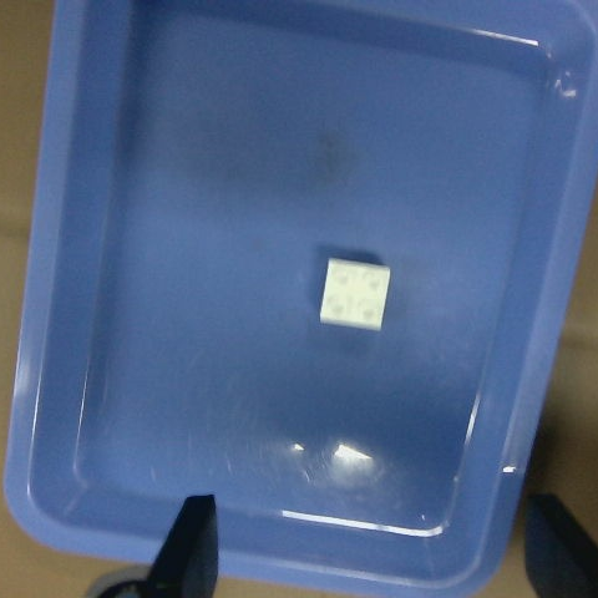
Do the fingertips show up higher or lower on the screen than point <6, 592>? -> higher
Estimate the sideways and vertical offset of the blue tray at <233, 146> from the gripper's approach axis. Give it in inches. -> left by 2.6 inches / up by 4.8 inches
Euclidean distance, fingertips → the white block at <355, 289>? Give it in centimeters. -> about 15.4 centimeters
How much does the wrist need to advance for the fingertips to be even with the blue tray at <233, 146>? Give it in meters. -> about 0.163 meters
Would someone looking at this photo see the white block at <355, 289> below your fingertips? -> no
